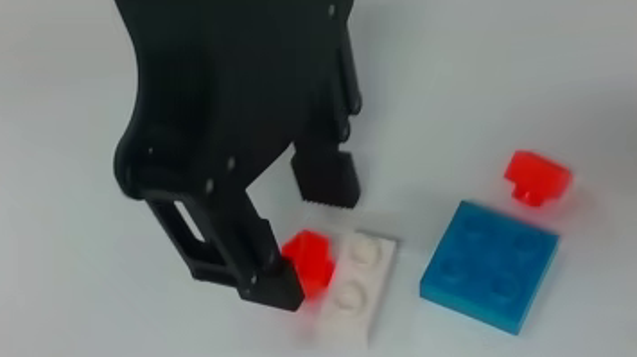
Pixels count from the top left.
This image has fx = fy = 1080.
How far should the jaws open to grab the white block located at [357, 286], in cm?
1.5
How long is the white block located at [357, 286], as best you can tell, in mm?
33
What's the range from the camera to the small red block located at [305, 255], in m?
0.325
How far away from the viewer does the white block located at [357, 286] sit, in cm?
32.4
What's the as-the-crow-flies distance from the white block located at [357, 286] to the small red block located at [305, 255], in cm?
1.8
